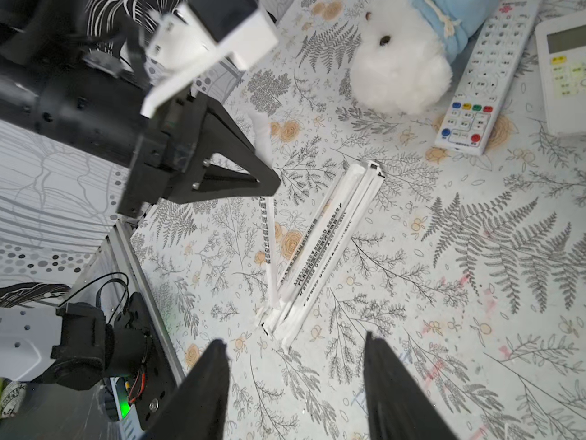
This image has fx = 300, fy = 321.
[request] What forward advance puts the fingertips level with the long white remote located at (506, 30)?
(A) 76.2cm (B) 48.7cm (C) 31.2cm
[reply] C
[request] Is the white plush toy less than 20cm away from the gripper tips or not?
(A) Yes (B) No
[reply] B
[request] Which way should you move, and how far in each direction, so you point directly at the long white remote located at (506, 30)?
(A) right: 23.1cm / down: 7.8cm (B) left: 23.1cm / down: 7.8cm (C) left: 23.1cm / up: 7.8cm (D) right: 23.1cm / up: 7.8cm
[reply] D
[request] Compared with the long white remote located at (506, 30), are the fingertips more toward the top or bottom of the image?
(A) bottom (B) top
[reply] A
